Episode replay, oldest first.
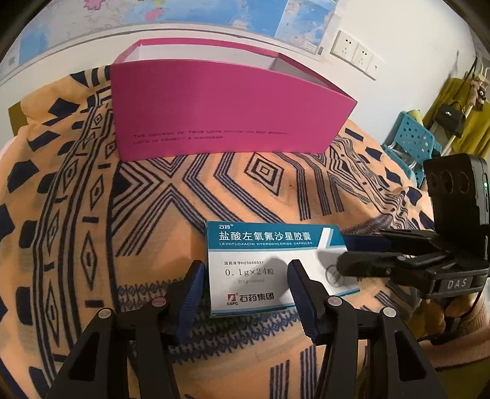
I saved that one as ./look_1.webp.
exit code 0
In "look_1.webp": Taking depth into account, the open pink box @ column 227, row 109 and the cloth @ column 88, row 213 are 159 mm apart.
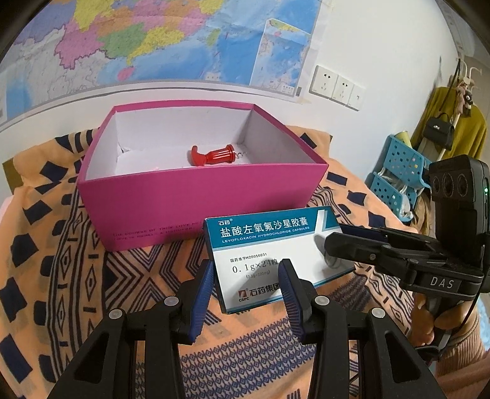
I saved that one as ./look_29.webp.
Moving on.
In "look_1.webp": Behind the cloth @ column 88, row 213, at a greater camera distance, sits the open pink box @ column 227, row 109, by 51 mm.
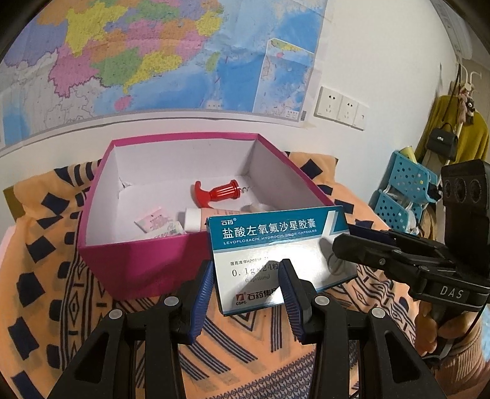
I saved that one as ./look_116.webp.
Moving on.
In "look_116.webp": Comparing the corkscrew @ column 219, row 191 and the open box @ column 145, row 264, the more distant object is the corkscrew.
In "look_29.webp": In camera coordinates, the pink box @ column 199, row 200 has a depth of 194 mm.
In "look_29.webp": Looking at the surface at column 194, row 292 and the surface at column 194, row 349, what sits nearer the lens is the surface at column 194, row 292.
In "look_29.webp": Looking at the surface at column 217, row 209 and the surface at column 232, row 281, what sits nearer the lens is the surface at column 232, row 281.
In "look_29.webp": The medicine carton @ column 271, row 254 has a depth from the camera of 128 mm.
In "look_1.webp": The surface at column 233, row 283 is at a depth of 108 mm.
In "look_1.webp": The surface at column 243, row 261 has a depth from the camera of 119 mm.
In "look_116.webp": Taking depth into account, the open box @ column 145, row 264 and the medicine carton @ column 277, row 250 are 119 mm apart.
